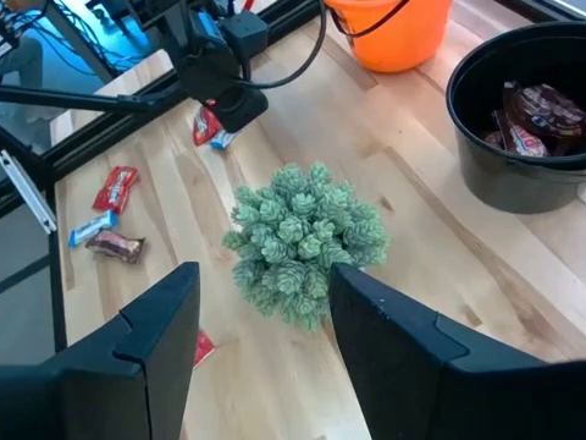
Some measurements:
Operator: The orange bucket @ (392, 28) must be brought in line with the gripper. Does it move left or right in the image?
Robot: Left
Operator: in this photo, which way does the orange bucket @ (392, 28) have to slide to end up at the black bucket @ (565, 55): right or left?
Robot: Right
